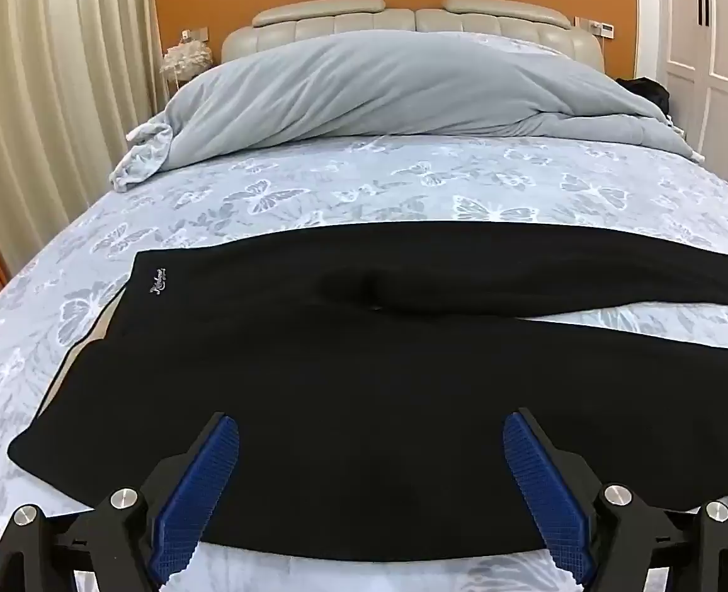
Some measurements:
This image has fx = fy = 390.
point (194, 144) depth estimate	0.84 m.
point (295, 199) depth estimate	0.62 m.
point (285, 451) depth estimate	0.24 m.
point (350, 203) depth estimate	0.58 m.
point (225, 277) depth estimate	0.42 m.
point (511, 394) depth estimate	0.26 m.
